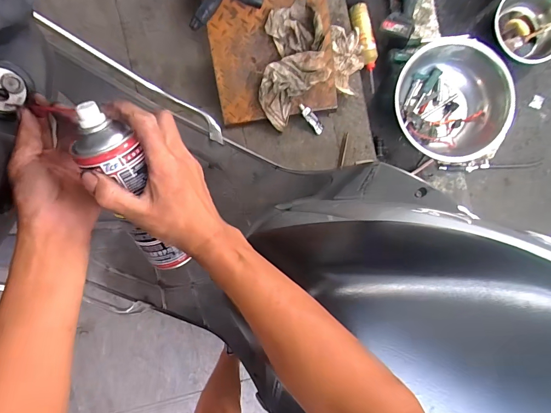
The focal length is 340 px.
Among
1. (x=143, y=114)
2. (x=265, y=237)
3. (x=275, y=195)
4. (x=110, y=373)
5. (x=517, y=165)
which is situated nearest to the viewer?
(x=143, y=114)

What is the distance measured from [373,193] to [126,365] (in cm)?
89.9

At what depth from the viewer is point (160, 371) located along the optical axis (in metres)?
1.053

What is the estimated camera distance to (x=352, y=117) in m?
1.064

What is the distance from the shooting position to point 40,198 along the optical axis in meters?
0.304

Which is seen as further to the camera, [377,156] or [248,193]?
[377,156]

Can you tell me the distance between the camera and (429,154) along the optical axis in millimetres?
1117

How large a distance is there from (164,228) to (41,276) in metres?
0.108

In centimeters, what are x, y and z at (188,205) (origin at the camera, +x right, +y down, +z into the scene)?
(-7.8, -0.1, 30.7)

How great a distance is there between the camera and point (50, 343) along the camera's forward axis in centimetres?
27.9

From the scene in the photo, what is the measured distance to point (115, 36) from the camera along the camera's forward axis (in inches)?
39.50

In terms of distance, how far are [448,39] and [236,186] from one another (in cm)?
89.7

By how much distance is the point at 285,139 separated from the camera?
106.2cm

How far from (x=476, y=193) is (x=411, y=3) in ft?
2.129

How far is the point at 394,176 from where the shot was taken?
0.748m

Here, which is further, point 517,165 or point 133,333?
point 517,165

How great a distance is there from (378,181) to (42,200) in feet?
2.062

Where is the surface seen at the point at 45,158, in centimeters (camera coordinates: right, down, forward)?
(-23.2, -4.8, 34.3)

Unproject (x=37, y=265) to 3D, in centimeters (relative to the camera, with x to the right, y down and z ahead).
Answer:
(-20.5, 5.1, 29.2)

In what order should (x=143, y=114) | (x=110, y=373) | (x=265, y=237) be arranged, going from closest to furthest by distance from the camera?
(x=143, y=114) → (x=265, y=237) → (x=110, y=373)

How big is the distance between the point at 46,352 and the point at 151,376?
89.8 centimetres

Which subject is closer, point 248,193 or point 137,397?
point 248,193

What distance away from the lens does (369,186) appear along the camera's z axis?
0.755 meters
